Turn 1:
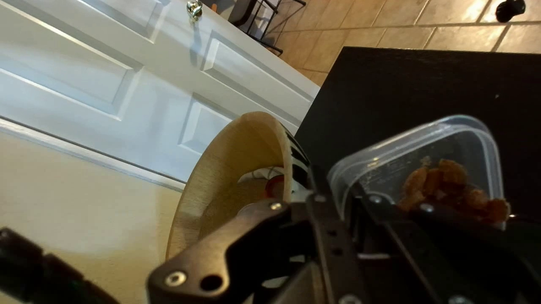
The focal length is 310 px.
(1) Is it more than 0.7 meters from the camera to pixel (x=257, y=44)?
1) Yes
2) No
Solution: 1
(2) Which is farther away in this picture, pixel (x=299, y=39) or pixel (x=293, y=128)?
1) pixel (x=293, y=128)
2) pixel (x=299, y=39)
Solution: 2
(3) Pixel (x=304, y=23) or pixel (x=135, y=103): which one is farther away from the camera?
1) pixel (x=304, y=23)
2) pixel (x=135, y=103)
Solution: 1
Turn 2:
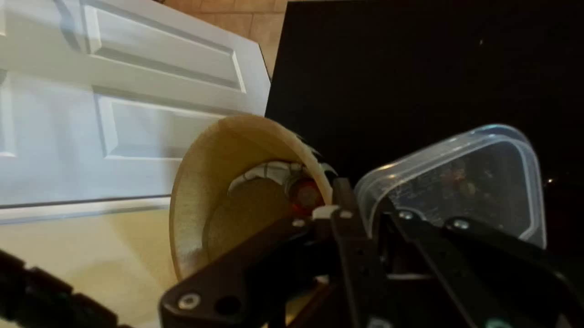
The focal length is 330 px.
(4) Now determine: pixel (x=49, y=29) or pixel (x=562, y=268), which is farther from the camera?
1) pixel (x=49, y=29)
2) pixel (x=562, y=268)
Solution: 1
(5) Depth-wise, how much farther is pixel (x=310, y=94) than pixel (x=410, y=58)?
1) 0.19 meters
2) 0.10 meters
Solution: 2
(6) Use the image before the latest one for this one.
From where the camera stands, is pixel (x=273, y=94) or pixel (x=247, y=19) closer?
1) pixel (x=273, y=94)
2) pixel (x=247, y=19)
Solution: 1
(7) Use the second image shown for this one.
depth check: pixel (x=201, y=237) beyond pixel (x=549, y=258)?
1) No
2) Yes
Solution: 2
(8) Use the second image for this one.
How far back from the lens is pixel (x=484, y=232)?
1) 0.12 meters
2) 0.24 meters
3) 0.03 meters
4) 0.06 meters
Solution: 1
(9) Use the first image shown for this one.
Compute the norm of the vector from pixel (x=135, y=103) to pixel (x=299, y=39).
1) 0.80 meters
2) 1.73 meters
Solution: 2
